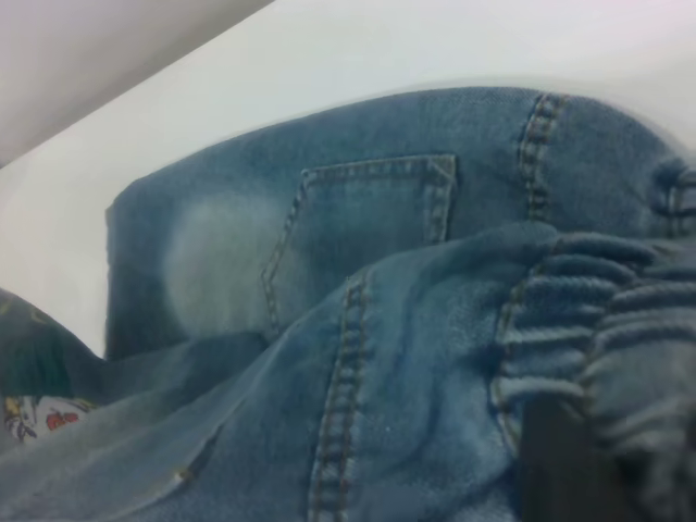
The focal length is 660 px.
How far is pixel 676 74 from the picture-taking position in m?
0.25

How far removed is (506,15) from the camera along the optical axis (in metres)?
0.31

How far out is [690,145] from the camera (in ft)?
0.80

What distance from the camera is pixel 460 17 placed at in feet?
1.06

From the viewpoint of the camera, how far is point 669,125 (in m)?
0.25

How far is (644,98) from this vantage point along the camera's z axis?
258 mm

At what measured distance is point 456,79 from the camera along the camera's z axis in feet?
1.05
